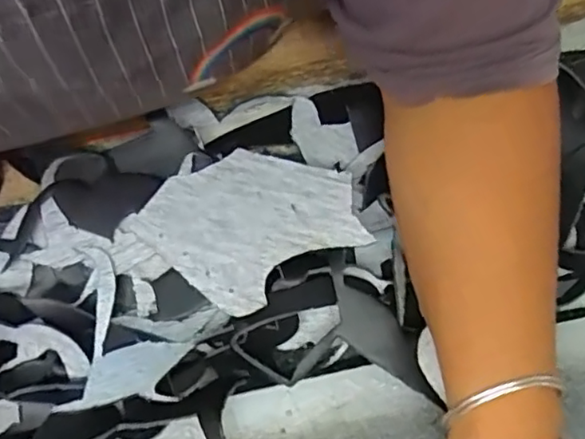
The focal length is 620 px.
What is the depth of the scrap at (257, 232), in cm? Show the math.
Opposite edges: (180, 274), (350, 174)
True span ≈ 11.8 cm
Span in pixels = √((350 - 180)² + (274 - 174)²) = 197 px
Depth = focal length × true span / span in pixels = 620 × 11.8 / 197 = 37.1 cm
